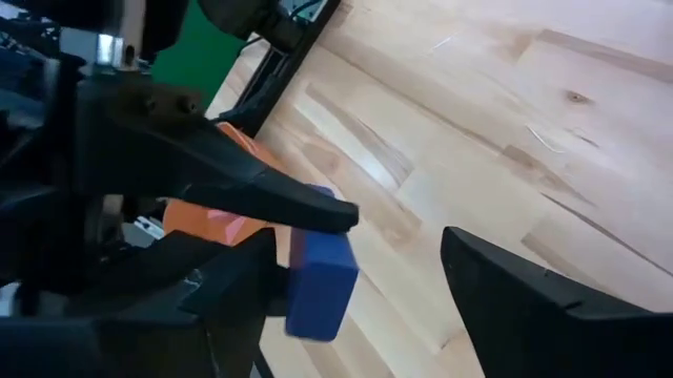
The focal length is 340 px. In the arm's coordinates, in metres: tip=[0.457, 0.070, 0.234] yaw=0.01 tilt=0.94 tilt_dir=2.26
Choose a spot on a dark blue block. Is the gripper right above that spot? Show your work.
Dark blue block: at (319, 278)
Going straight down, the gripper lands at: (367, 244)
Error right in the image ≈ -0.001 m
Error up in the image ≈ -0.011 m
Image right, in the arm's axes = (cos(yaw), sin(yaw)) = (cos(0.01), sin(0.01)) = (1.000, 0.010)
Image up, in the arm's axes = (-sin(yaw), cos(yaw)) = (-0.010, 1.000)
Move = error right × image right + error up × image up = -0.001 × (1.000, 0.010) + (-0.011) × (-0.010, 1.000) = (-0.001, -0.011) m
Target = tip + move = (0.457, 0.070) + (-0.001, -0.011) = (0.456, 0.059) m
Distance to move = √((-0.001)² + (-0.011)²) = 0.011 m
Lined up (within 0.02 m)? 0.011 < 0.02, so yes
